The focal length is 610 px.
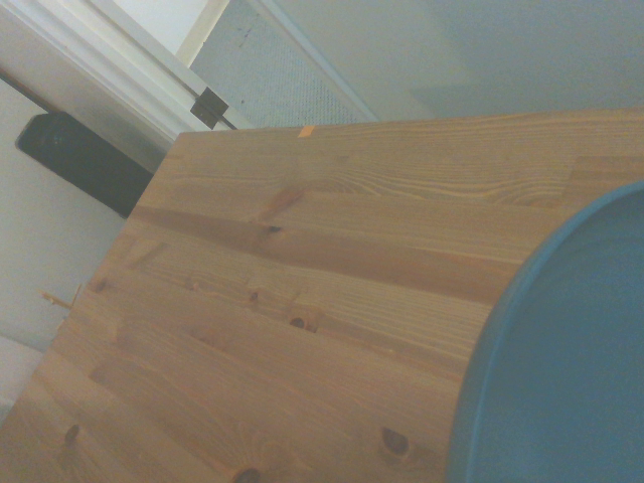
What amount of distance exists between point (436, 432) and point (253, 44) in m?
2.83

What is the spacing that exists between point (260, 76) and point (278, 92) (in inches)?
9.16

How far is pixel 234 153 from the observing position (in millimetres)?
797

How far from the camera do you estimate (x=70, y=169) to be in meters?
2.15

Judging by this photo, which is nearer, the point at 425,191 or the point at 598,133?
the point at 598,133

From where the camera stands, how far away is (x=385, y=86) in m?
1.14

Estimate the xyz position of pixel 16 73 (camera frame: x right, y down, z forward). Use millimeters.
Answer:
(-1101, -604, 2212)

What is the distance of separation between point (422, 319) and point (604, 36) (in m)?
0.55

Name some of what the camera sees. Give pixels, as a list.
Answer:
- plate (569, 363)

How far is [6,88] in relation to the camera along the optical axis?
85.54 inches

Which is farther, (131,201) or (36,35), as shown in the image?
(131,201)

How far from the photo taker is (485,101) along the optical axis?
1.03 m

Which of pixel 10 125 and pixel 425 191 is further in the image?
pixel 10 125

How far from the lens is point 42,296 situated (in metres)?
2.29

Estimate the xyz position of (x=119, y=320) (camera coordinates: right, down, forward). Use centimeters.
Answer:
(-25.4, 9.8, 76.4)

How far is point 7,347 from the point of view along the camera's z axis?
2.25 m

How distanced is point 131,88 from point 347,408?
1.73m

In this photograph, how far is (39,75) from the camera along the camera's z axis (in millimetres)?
2112
